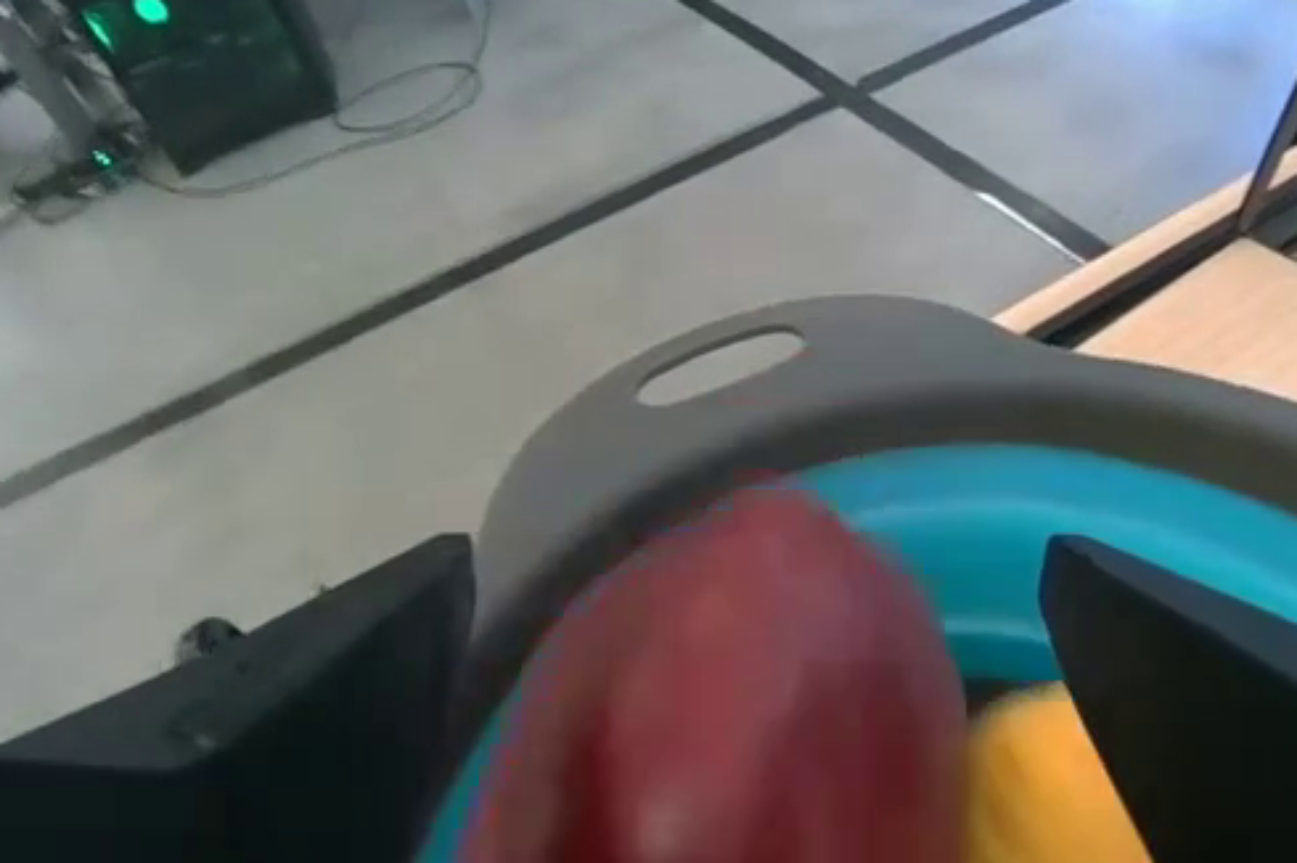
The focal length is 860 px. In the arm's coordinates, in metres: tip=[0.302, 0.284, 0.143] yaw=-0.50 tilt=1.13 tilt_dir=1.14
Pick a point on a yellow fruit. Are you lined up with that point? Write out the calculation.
Yellow fruit: pixel (1028, 787)
Going straight down, the gripper lands at: (783, 627)
Gap right in the image ≈ 0.034 m
Gap up in the image ≈ -0.011 m
Image right, in the arm's axes = (cos(yaw), sin(yaw)) = (cos(-0.50), sin(-0.50)) = (0.878, -0.479)
Image up, in the arm's axes = (-sin(yaw), cos(yaw)) = (0.479, 0.878)
Move = gap right * image right + gap up * image up = 0.034 * (0.878, -0.479) + (-0.011) * (0.479, 0.878) = (0.025, -0.026) m
New position = tip + move = (0.302, 0.284) + (0.025, -0.026) = (0.327, 0.258) m
Length of the move = sqrt(0.025^2 + (-0.026)^2) = 0.036 m
Lined up (within 0.02 m)? 0.036 >= 0.02, so no
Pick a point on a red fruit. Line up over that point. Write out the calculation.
Red fruit: pixel (729, 758)
Going straight down, the gripper lands at: (783, 627)
Gap right in the image ≈ -0.008 m
Gap up in the image ≈ -0.018 m
Image right, in the arm's axes = (cos(yaw), sin(yaw)) = (cos(-0.50), sin(-0.50)) = (0.878, -0.479)
Image up, in the arm's axes = (-sin(yaw), cos(yaw)) = (0.479, 0.878)
Move = gap right * image right + gap up * image up = -0.008 * (0.878, -0.479) + (-0.018) * (0.479, 0.878) = (-0.016, -0.012) m
New position = tip + move = (0.302, 0.284) + (-0.016, -0.012) = (0.286, 0.272) m
Length of the move = sqrt((-0.016)^2 + (-0.012)^2) = 0.02000 m
Lined up already (within 0.02 m)? 0.02000 >= 0.02, so no
